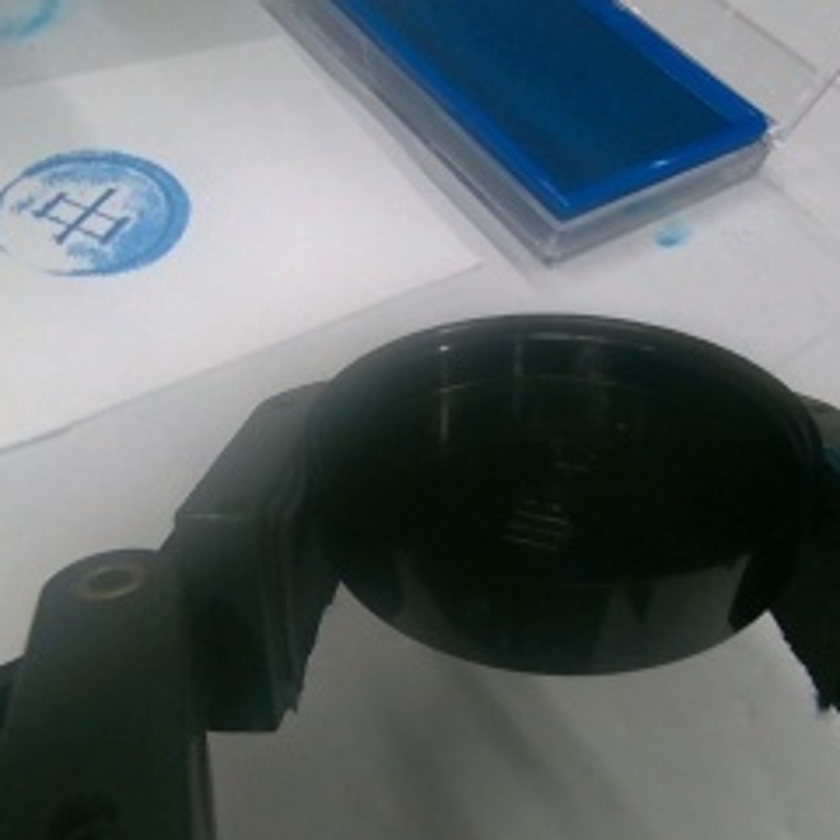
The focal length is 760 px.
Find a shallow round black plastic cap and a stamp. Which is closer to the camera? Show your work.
Shallow round black plastic cap: pixel (565, 460), depth ≈ 8.6 cm
Stamp: pixel (89, 218), depth ≈ 17.4 cm
Comparison: 8.6 < 17.4
Closer to the camera: shallow round black plastic cap
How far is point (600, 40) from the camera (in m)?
0.23
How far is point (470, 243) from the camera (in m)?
0.19
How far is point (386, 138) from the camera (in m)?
0.21
